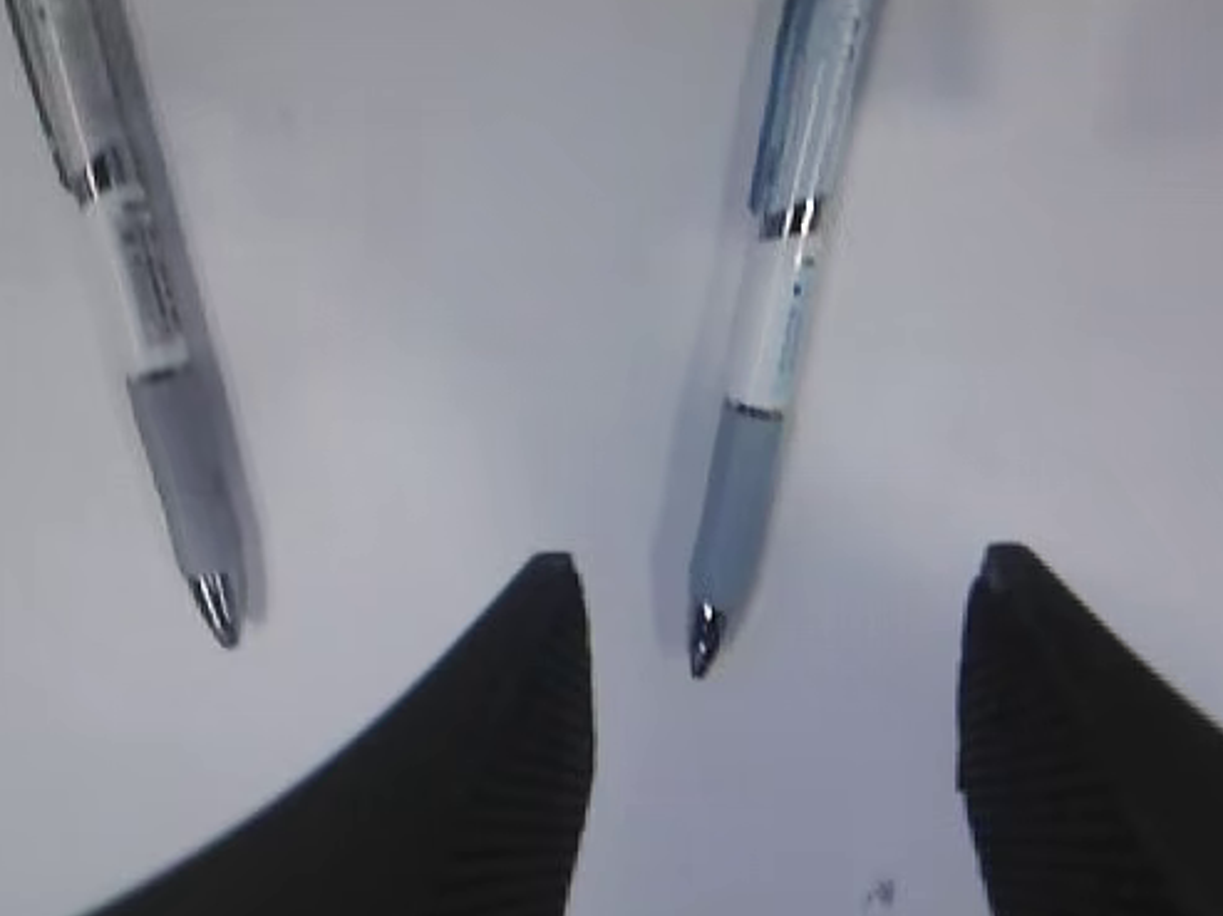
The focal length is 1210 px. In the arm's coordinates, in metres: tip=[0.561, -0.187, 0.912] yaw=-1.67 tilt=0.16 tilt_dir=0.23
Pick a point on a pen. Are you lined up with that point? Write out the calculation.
Pen: at (832, 3)
Where the gripper would land: (784, 303)
Error right in the picture ≈ 0.008 m
Error up in the picture ≈ 0.054 m
Picture right, in the arm's axes = (cos(yaw), sin(yaw)) = (cos(-1.67), sin(-1.67)) = (-0.099, -0.995)
Picture up, in the arm's axes = (-sin(yaw), cos(yaw)) = (0.995, -0.099)
Move = error right × picture right + error up × picture up = 0.008 × (-0.099, -0.995) + 0.054 × (0.995, -0.099) = (0.053, -0.013) m
Goal = tip + move = (0.561, -0.187) + (0.053, -0.013) = (0.614, -0.200) m
Distance to move = √(0.053² + (-0.013)²) = 0.055 m
Lined up (within 0.02 m)? 0.055 ≥ 0.02, so no
